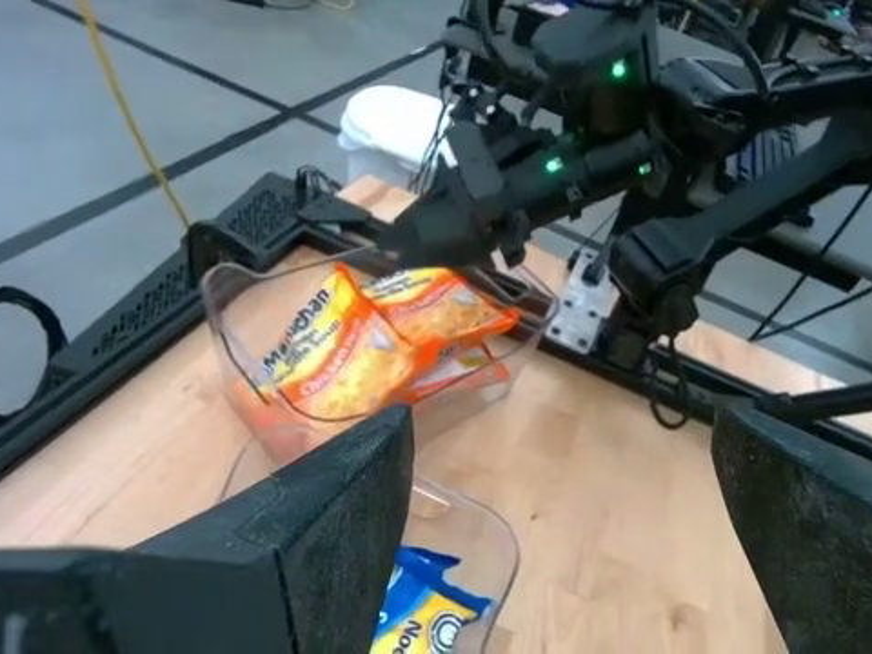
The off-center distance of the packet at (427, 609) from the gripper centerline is 2.2 inches left.
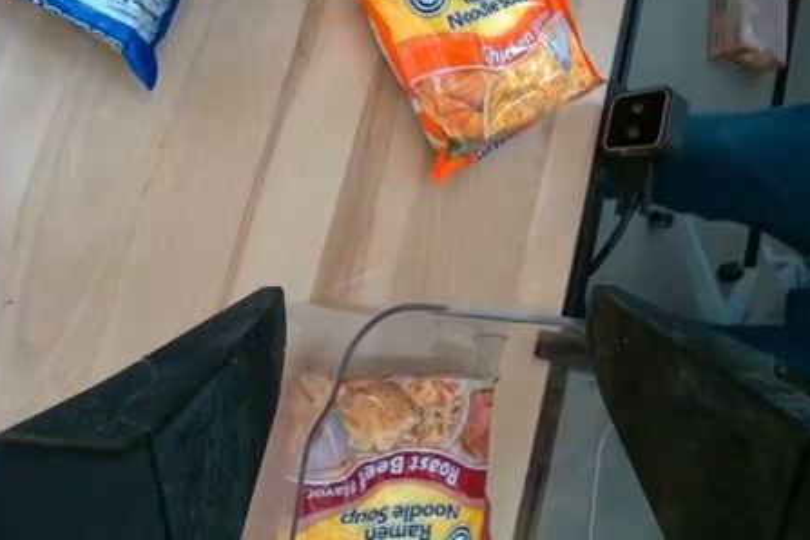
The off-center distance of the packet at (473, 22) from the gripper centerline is 1.5 inches right.
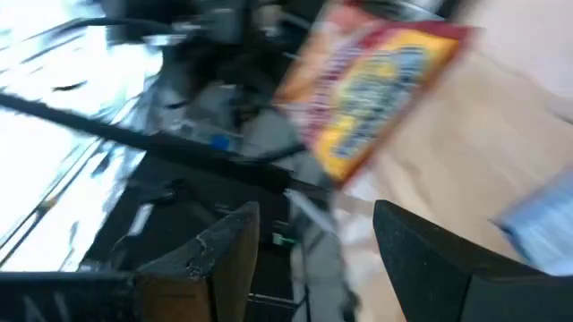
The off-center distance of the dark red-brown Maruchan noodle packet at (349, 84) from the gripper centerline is 1.6 inches right.
